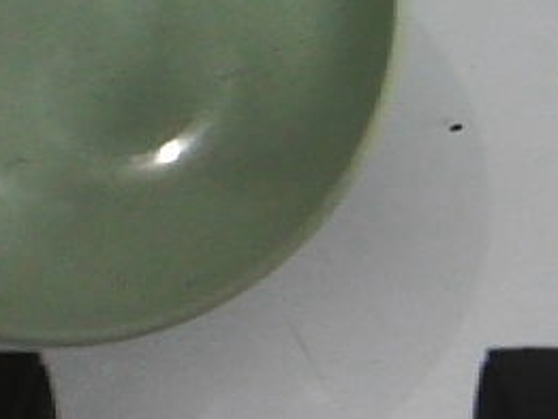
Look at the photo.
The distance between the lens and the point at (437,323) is 267 millimeters.
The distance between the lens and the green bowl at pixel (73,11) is 270 millimeters.
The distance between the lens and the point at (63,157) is 267 millimeters.
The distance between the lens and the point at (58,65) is 270 millimeters.
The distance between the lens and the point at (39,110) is 269 millimeters.
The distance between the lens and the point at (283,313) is 267 millimeters.
